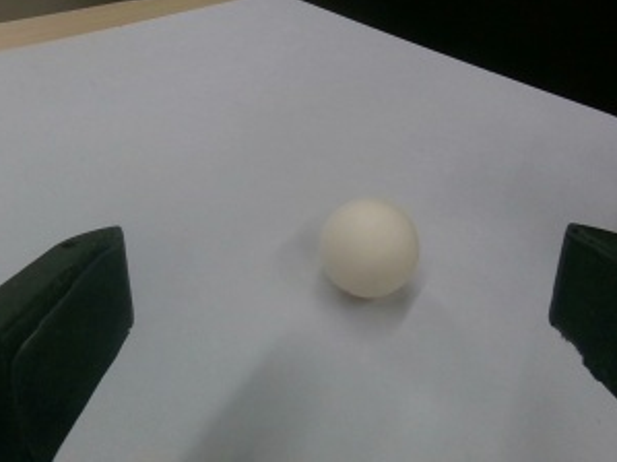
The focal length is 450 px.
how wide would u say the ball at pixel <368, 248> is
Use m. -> About 0.039 m, judging by the image.
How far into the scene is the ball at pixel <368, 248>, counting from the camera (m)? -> Estimated at 0.166 m.
